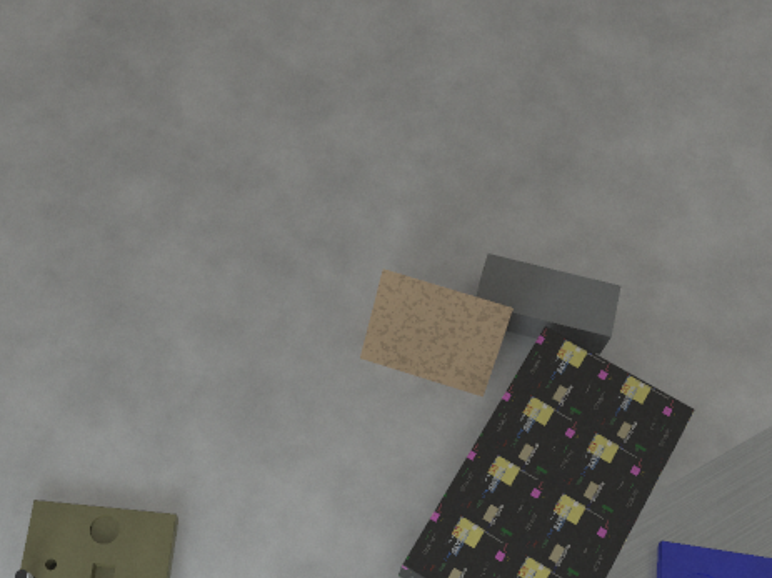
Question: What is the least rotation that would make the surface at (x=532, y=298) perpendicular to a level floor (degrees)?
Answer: 90 degrees

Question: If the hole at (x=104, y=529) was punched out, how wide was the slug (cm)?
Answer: 2.3 cm

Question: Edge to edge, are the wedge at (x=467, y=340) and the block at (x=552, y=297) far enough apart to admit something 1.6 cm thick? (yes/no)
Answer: no

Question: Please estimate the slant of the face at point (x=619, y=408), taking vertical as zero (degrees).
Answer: 90 degrees

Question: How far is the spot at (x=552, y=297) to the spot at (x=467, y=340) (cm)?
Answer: 8.0 cm

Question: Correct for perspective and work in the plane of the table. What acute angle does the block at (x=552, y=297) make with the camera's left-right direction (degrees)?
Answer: 14 degrees

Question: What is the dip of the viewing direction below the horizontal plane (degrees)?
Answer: 66 degrees

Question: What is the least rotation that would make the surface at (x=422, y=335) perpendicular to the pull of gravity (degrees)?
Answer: 55 degrees

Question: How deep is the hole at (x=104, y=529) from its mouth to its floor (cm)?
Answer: 0.6 cm

